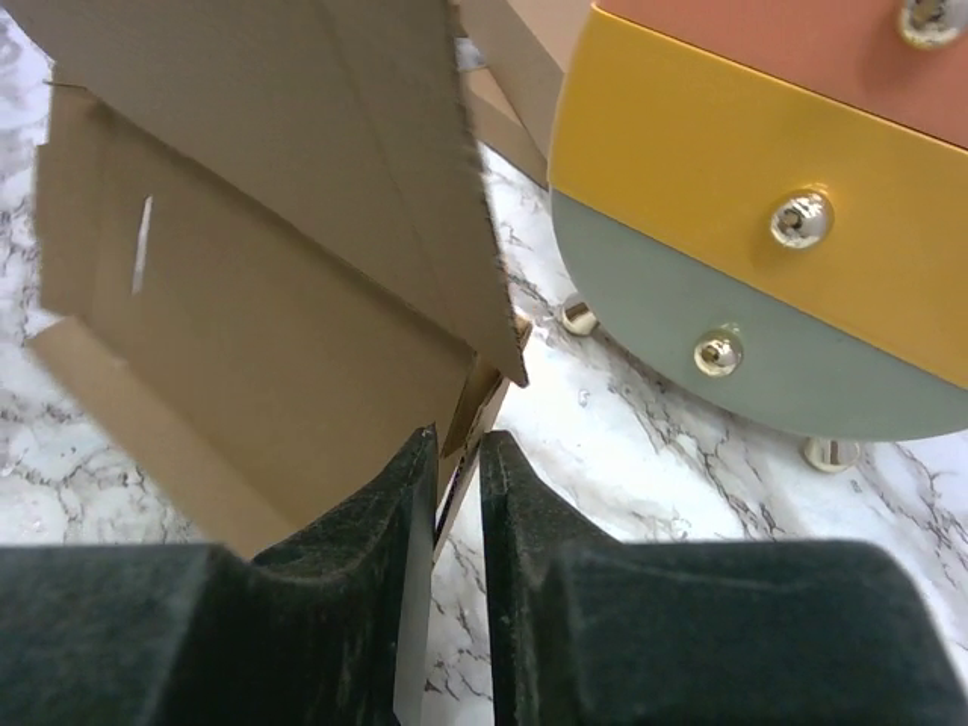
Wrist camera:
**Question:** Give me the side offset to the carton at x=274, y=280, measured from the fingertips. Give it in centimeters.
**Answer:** Left 6.8 cm

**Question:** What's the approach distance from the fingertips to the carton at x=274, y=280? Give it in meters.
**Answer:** 0.079 m

